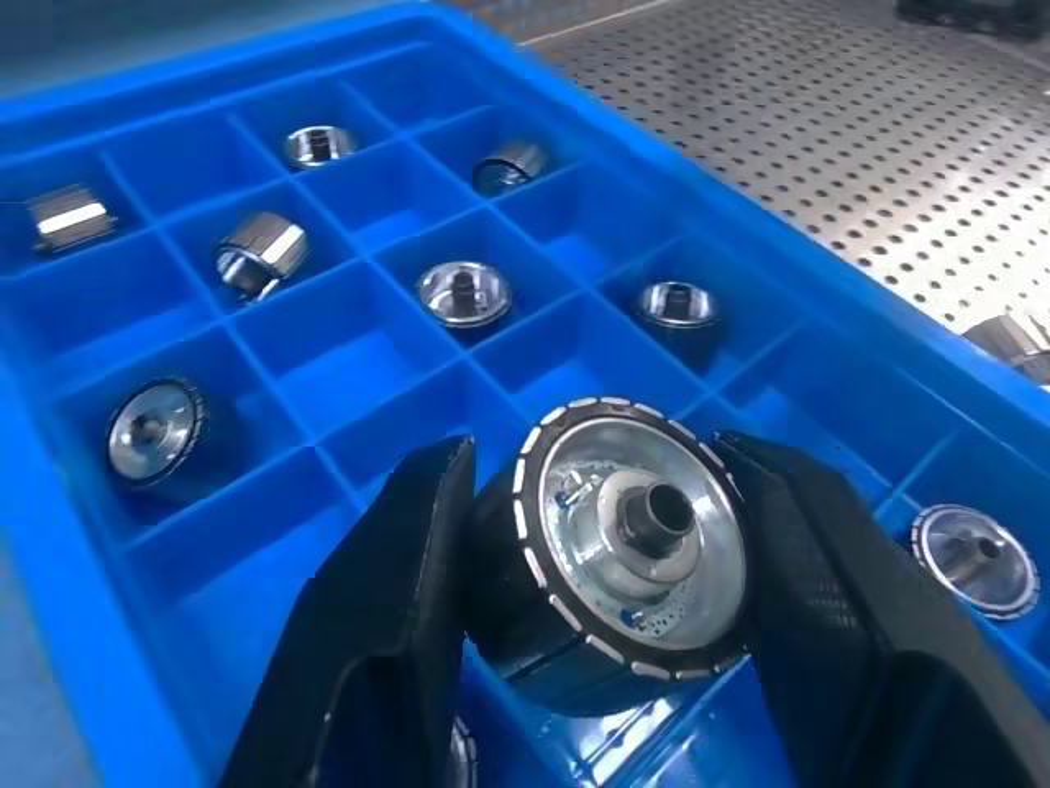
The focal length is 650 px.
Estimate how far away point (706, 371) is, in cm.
23.2
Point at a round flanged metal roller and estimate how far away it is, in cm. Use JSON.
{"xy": [607, 590], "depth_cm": 7.8}
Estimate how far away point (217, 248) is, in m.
0.227
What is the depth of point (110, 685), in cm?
11.7
